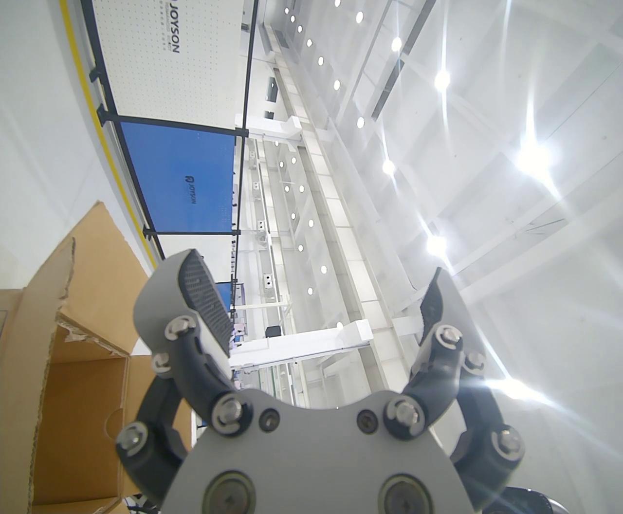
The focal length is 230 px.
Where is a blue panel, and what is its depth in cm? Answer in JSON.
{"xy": [181, 189], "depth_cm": 239.0}
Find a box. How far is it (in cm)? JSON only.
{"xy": [73, 389], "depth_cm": 36.2}
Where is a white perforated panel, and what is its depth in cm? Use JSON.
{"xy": [171, 63], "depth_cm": 158.1}
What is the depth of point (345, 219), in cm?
624.4
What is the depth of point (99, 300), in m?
0.296
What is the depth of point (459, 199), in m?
3.980
